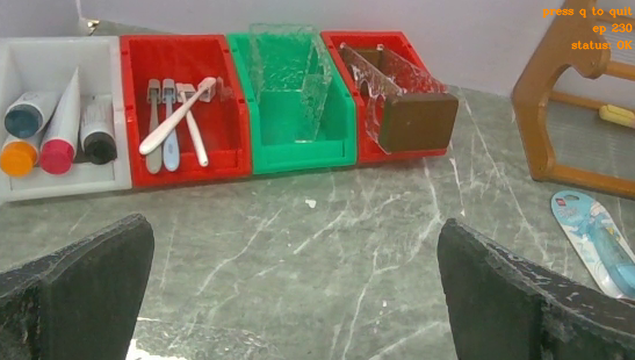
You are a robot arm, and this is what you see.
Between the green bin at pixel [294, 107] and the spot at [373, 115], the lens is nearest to the spot at [373, 115].
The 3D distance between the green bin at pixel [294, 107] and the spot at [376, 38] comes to 14.1 centimeters.
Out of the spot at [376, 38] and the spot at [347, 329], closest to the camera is the spot at [347, 329].
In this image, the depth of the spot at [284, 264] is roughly 49.8 centimeters.
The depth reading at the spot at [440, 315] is 49.3 centimeters.
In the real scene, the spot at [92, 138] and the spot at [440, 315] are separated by 37.5 centimeters, point to point.
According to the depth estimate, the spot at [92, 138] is 46.9 centimeters from the camera.
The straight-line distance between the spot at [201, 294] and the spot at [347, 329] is 13.8 centimeters.
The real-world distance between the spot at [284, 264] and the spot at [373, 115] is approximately 18.7 centimeters.
